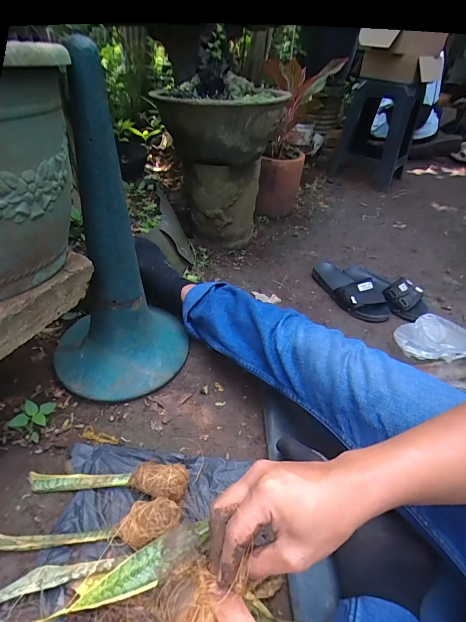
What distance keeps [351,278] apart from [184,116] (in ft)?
2.027

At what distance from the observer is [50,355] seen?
2.384ft

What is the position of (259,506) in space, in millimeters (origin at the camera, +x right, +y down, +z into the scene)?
(20, 150, 256)

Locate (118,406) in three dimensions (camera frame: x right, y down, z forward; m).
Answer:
(-0.217, 0.180, 0.632)

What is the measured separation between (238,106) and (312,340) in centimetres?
55.3

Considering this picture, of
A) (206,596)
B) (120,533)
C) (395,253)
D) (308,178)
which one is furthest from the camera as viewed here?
(308,178)

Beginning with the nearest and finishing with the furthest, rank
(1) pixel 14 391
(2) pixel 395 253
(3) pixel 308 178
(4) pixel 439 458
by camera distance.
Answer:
(4) pixel 439 458 < (1) pixel 14 391 < (2) pixel 395 253 < (3) pixel 308 178

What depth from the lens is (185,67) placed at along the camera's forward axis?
903 millimetres

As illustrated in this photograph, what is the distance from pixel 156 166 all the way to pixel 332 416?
1.439 meters

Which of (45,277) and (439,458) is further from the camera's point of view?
(45,277)

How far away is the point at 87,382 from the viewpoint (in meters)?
0.642

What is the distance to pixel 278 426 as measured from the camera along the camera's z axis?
0.575 m

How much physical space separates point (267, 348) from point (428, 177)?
236.3 cm

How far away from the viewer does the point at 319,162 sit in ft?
6.152

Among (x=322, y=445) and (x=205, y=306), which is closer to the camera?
(x=322, y=445)

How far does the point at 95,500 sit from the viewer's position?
49.7 cm

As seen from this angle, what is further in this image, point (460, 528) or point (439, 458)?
point (460, 528)

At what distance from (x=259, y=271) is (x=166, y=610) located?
87.3cm

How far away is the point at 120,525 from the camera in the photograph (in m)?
0.462

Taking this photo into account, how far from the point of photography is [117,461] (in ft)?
1.799

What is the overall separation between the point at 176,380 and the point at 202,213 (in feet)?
1.799

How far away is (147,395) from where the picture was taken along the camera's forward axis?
653 mm

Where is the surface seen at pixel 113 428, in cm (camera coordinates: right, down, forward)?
(-21.4, 21.0, 60.0)
